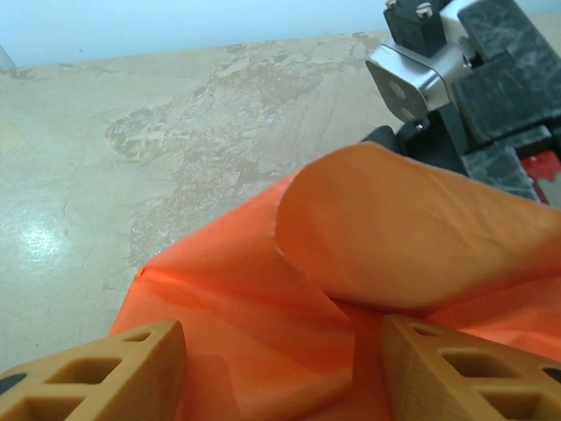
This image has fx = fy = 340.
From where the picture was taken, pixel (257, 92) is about 0.396 metres away.
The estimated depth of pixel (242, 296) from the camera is 0.092 metres.
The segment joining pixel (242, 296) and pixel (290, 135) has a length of 0.281 metres.
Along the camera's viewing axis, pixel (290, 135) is 0.354 metres out.
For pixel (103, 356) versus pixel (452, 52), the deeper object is pixel (452, 52).
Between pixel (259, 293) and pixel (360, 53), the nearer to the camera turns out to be pixel (259, 293).
